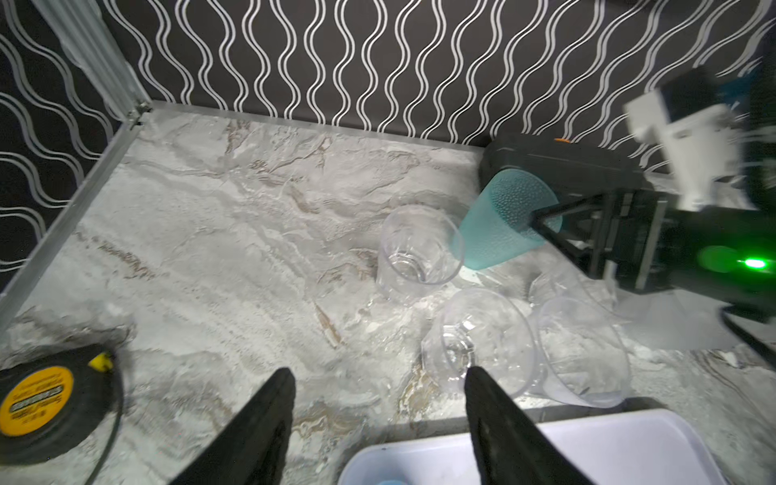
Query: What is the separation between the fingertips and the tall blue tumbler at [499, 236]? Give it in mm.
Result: Something like 222 mm.
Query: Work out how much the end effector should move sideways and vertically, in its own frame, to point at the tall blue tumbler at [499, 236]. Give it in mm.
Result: It's 120 mm to the right and 44 mm down in the gripper's frame.
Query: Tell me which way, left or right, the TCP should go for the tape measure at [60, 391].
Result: Left, no doubt.
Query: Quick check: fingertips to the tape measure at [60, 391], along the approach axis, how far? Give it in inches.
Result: Still 2.7 in.
